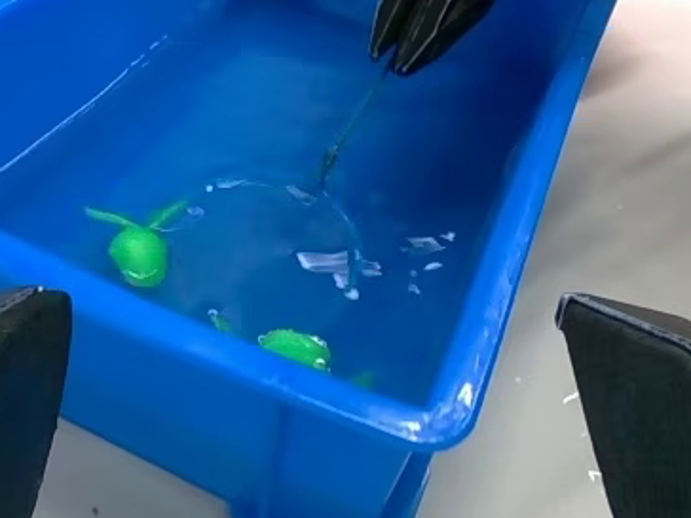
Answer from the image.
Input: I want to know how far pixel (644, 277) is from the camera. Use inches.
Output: That's 12.6 in.
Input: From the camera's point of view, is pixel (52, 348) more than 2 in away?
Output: Yes
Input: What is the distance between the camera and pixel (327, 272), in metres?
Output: Pixel (327, 272) sits about 0.263 m away.
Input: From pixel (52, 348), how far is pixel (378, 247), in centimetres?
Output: Roughly 19.5 cm.
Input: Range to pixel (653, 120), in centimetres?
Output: Roughly 41.2 cm from the viewpoint.
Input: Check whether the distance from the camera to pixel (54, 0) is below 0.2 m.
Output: No
